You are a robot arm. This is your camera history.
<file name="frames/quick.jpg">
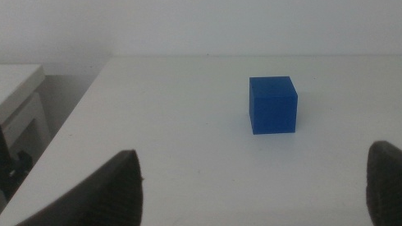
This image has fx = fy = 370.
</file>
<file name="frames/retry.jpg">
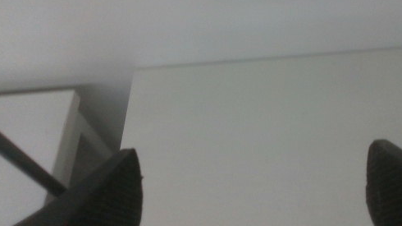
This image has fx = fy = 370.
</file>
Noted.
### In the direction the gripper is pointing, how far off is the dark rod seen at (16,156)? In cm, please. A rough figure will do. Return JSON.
{"estimate_cm": 26}

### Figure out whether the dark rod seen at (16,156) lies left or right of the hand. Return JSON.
{"estimate": "left"}

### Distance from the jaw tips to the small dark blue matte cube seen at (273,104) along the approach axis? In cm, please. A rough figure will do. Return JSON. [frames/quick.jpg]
{"estimate_cm": 28}

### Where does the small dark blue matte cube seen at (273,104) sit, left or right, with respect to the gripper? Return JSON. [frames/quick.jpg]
{"estimate": "right"}

